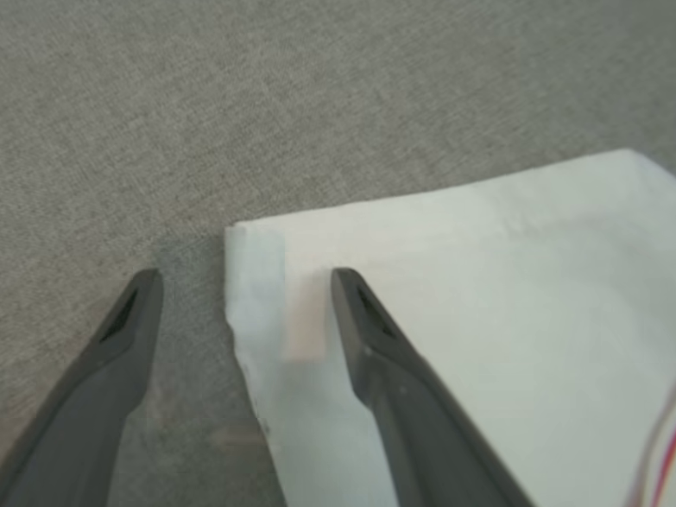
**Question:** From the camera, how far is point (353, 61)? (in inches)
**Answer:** 5.3 in

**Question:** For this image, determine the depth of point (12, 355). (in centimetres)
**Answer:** 9.0 cm

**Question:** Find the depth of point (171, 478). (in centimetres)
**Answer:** 9.6 cm

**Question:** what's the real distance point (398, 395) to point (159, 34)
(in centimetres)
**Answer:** 12.0 cm

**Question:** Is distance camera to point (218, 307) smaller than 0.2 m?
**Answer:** yes

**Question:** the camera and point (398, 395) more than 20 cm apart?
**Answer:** no

